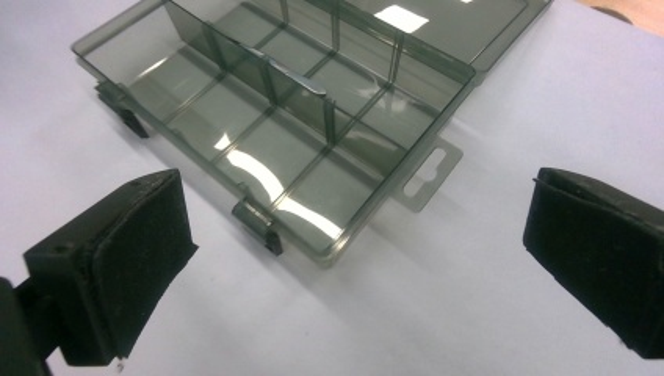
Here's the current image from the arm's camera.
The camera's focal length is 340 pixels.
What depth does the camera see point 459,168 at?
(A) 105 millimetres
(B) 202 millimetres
B
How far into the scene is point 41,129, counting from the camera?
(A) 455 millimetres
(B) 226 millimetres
B
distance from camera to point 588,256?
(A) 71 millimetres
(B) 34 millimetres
A
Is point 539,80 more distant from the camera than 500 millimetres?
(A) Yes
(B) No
B
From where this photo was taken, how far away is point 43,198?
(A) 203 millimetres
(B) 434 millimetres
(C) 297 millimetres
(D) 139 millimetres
A
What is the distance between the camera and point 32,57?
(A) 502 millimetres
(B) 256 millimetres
B
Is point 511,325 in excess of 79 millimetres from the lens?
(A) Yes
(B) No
A
